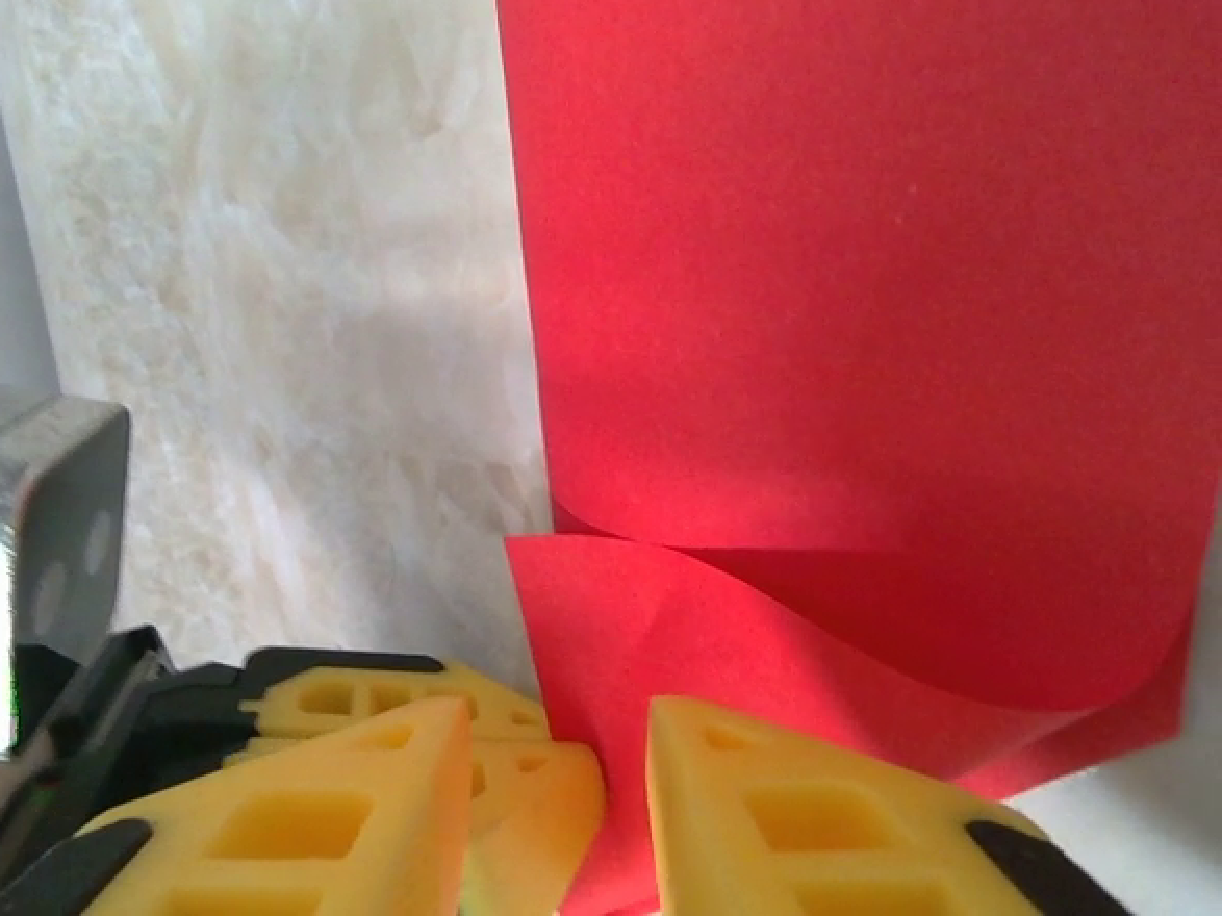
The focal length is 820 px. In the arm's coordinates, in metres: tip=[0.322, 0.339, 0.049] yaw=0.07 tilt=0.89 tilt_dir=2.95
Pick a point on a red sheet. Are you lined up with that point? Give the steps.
Red sheet: at (873, 188)
Where the gripper would land if lowered straight down: (753, 635)
Error right in the image ≈ 0.013 m
Error up in the image ≈ 0.060 m
Image right, in the arm's axes = (cos(yaw), sin(yaw)) = (cos(0.07), sin(0.07)) = (0.998, 0.070)
Image up, in the arm's axes = (-sin(yaw), cos(yaw)) = (-0.070, 0.998)
Move = error right * image right + error up * image up = 0.013 * (0.998, 0.070) + 0.060 * (-0.070, 0.998) = (0.009, 0.061) m
Goal = tip + move = (0.322, 0.339) + (0.009, 0.061) = (0.331, 0.400) m
Length of the move = sqrt(0.009^2 + 0.061^2) = 0.062 m
Lined up (within 0.02 m)? 0.062 >= 0.02, so no
